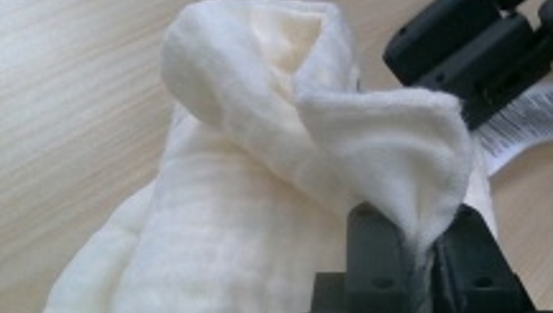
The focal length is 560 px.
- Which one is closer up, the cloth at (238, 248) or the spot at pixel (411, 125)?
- The spot at pixel (411, 125).
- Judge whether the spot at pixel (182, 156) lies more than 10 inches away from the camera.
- No.
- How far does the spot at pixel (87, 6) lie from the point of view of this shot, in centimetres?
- 23.0 centimetres.
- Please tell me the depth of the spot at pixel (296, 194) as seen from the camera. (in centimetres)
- 13.0 centimetres.
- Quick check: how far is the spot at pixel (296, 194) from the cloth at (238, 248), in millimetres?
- 20 millimetres.
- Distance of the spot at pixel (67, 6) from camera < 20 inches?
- Yes.
